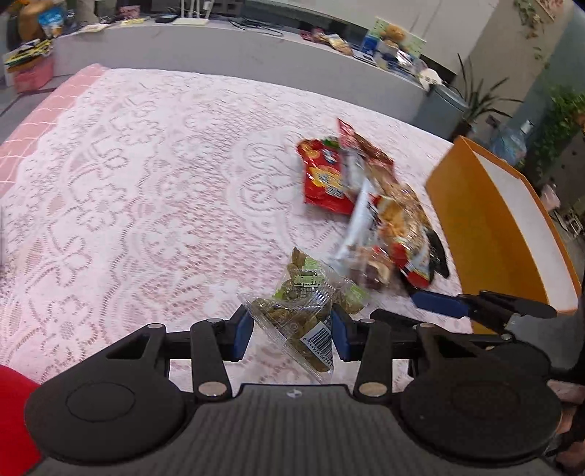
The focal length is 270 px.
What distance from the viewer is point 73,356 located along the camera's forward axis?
0.17m

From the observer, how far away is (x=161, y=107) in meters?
0.38

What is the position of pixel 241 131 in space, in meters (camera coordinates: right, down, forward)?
(-0.081, -0.172, 0.386)

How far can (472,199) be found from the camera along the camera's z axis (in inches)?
12.79

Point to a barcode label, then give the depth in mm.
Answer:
(318,343), 145 mm

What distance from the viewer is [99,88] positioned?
1.243 ft

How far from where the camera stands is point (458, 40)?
1.18 m

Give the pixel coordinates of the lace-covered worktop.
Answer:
[146,190]

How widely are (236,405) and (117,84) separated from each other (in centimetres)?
60.8

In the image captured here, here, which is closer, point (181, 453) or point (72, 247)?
point (181, 453)

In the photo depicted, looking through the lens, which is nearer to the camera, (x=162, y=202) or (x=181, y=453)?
(x=181, y=453)

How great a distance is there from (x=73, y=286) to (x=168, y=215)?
0.433ft

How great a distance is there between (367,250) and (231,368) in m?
0.17

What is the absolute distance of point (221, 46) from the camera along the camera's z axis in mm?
1163

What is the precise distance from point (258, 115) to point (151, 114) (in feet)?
0.59

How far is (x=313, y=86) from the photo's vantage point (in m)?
1.38

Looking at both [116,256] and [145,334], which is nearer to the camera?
[145,334]

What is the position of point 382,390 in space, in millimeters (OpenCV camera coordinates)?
(23, 38, 60)

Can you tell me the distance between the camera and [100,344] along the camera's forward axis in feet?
0.61
